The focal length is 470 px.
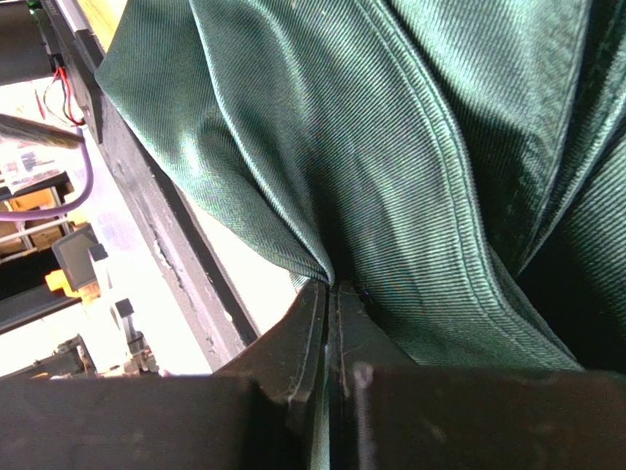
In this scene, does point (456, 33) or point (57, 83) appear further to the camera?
point (57, 83)

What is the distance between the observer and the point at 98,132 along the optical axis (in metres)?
0.404

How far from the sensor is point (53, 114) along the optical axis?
466 millimetres

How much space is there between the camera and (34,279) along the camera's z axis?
448.0 centimetres

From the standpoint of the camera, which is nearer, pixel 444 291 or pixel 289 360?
pixel 289 360

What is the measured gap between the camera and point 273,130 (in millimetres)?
127

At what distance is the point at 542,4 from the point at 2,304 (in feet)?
15.800

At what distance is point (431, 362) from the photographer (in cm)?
12.0

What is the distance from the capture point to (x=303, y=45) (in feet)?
0.372

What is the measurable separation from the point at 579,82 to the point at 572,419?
57 mm

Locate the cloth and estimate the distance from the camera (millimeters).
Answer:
(436, 159), 96 millimeters

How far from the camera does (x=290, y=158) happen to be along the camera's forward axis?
128mm

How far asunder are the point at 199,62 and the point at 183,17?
0.041ft

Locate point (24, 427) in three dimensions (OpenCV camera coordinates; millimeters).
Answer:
(-20, 13, 32)

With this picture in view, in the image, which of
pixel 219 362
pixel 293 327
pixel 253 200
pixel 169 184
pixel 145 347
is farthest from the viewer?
pixel 145 347

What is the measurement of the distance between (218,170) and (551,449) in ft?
0.378

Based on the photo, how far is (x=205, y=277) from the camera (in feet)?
1.012

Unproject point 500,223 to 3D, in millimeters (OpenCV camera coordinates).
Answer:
(37, -2, 91)
